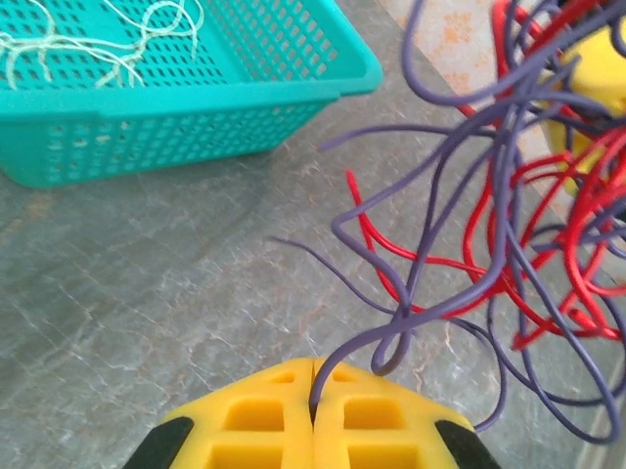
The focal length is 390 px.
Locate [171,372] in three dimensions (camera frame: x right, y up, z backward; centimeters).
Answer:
(-7.6, -7.7, -21.3)

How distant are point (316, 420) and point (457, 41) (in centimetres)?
72.1

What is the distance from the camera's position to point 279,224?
29.9cm

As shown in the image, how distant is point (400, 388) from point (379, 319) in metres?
0.23

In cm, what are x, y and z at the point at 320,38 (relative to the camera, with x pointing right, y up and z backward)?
(0.9, 15.1, -29.4)

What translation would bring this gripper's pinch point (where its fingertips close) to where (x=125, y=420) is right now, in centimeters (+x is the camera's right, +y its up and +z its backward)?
(-9.3, -5.9, -9.9)

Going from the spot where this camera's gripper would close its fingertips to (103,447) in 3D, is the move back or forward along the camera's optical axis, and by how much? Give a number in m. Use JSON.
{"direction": "forward", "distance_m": 0.090}

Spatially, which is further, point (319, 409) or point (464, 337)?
point (464, 337)

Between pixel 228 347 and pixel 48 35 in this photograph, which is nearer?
pixel 228 347

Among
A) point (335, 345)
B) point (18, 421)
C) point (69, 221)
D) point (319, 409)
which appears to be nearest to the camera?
point (319, 409)

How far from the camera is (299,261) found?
291 mm

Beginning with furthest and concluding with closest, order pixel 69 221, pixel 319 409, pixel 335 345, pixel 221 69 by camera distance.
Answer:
pixel 221 69
pixel 335 345
pixel 69 221
pixel 319 409

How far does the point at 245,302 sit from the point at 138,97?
14.1 centimetres

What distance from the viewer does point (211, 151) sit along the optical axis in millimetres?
276

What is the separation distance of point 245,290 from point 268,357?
4.6cm

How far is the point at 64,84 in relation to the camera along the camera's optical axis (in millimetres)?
268

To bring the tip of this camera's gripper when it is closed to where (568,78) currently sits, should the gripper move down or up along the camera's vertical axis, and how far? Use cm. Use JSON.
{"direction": "up", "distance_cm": 7.6}

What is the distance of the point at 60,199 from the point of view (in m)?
0.23

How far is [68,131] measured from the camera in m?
0.17

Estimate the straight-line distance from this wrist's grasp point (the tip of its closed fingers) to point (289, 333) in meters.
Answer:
0.17

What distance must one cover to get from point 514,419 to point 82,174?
1.198ft

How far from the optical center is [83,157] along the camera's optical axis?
206mm

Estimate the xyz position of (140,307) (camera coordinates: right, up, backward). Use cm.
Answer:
(-9.7, -4.2, -22.2)

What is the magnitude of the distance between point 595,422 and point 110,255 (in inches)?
17.05

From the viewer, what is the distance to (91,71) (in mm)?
284

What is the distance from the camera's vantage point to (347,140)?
14.86 inches
